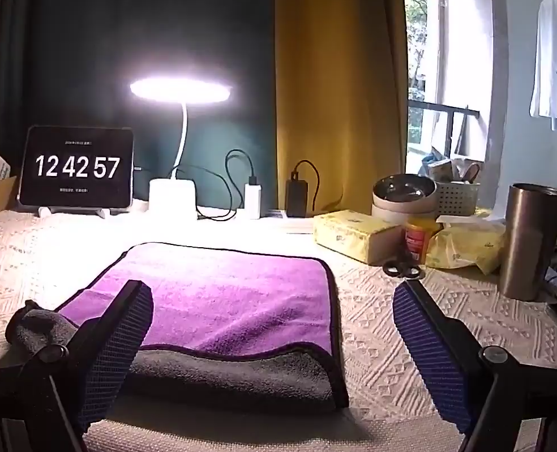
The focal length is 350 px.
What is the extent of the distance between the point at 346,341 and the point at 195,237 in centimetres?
34.5

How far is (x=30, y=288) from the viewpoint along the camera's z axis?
347 millimetres

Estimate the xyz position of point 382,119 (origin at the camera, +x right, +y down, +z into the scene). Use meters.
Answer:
(0.207, -0.206, 0.643)

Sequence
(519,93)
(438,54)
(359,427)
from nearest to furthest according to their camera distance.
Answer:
(359,427), (519,93), (438,54)

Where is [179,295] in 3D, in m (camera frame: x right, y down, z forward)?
(-0.116, 0.084, 0.396)

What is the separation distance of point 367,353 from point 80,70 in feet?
2.512

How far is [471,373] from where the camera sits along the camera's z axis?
6.9 cm

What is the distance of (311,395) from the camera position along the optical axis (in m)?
0.237

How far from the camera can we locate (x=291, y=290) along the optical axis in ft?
1.411

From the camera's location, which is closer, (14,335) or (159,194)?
(14,335)

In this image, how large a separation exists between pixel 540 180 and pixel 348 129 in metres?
2.263

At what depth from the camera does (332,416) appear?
0.782 ft

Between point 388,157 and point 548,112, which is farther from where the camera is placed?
point 548,112

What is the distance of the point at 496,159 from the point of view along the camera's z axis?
2.085 m

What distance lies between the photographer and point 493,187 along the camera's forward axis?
215.6cm

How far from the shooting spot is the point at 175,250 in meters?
0.523

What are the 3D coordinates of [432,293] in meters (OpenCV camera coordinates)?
(0.207, 0.096, 0.435)

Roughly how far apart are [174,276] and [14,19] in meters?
0.721

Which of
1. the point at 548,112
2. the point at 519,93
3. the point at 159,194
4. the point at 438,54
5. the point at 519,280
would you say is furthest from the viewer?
the point at 438,54

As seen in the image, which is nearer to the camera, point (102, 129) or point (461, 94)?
point (102, 129)

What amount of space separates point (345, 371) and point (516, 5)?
2683 mm

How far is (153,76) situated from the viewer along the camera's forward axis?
0.644 meters

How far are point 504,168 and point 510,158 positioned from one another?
0.289 ft
